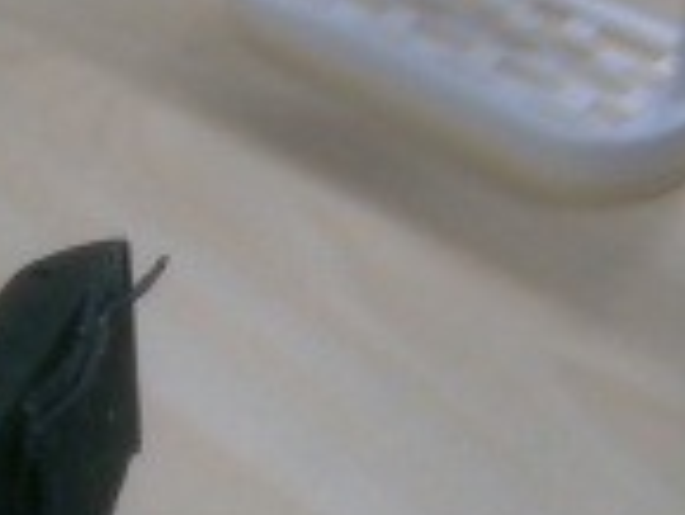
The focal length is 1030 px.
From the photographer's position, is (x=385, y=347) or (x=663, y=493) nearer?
(x=663, y=493)

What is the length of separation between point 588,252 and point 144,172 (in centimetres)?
13.0

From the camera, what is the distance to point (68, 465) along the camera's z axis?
77mm

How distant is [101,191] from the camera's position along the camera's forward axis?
0.301m

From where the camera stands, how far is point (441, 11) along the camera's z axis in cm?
31.9

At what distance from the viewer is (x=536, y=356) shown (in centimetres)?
25.1

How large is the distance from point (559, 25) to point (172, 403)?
161mm

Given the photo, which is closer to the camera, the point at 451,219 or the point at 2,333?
the point at 2,333

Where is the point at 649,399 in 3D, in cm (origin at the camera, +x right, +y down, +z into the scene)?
(7.1, 3.3, 24.0)

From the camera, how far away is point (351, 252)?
27.7cm

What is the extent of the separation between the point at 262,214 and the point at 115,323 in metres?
0.201

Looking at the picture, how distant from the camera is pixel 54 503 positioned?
0.074 meters

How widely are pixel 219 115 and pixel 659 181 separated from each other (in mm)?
131

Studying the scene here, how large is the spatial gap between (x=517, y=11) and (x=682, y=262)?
0.098 m

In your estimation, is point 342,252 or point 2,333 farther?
point 342,252

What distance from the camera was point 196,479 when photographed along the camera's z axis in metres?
0.238

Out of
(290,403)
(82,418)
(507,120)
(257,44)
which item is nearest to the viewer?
(82,418)

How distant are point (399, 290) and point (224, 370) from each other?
0.050 metres

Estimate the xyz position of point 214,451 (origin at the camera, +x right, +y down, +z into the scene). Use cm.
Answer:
(-3.0, 4.6, 24.3)

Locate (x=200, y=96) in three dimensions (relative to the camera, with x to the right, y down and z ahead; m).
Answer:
(-0.045, -0.051, 0.322)

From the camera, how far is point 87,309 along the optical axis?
0.086 metres

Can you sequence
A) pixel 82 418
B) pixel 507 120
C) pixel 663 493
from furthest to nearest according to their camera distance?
pixel 507 120
pixel 663 493
pixel 82 418

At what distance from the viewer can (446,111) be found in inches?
11.36
